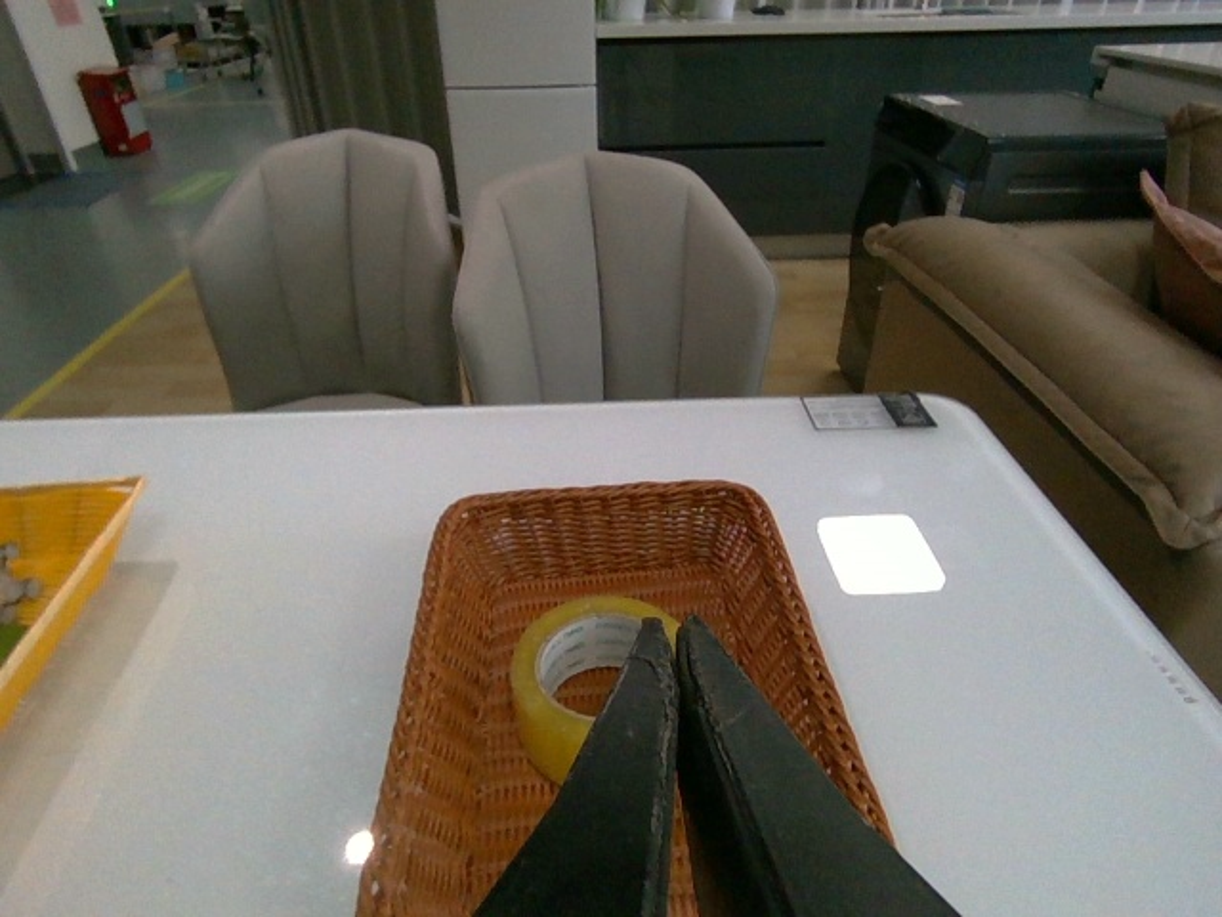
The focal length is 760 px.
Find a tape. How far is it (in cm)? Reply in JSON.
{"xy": [583, 635], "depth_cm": 48.5}
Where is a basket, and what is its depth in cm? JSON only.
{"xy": [690, 545], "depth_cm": 59.2}
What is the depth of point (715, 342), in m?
1.150
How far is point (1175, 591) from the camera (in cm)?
92.2
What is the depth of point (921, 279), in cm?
150.0
